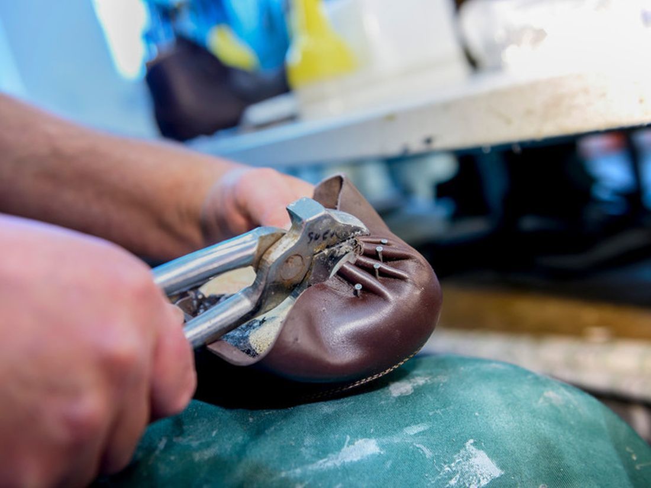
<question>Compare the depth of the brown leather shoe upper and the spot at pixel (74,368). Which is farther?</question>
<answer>brown leather shoe upper</answer>
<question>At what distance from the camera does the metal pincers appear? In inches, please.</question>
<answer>16.0</answer>
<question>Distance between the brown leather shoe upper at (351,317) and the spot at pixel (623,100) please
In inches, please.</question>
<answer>10.2</answer>
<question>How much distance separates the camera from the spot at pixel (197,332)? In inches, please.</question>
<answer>14.9</answer>
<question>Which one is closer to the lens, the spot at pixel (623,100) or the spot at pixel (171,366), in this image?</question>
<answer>spot at pixel (171,366)</answer>
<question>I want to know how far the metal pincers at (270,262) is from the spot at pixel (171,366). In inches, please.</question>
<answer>3.8</answer>
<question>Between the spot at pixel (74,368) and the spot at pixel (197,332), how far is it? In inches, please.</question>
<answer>3.7</answer>
